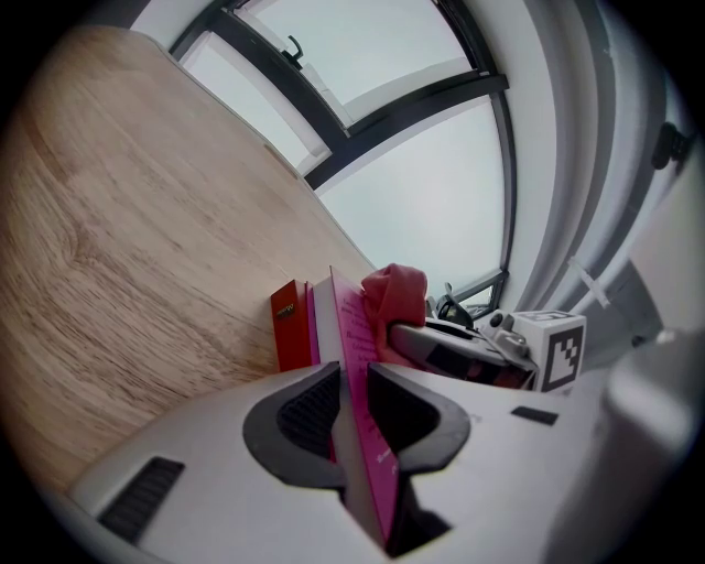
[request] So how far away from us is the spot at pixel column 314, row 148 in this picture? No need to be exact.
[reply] The spot at pixel column 314, row 148 sits about 60 centimetres away.
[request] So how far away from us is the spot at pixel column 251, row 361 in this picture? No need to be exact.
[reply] The spot at pixel column 251, row 361 sits about 10 centimetres away.
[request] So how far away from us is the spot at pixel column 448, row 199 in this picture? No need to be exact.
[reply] The spot at pixel column 448, row 199 sits about 89 centimetres away.
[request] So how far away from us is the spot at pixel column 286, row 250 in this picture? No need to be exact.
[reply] The spot at pixel column 286, row 250 sits about 21 centimetres away.
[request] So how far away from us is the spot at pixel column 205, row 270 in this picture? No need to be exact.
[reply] The spot at pixel column 205, row 270 sits about 10 centimetres away.
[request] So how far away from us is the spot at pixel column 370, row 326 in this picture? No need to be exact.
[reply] The spot at pixel column 370, row 326 sits about 15 centimetres away.
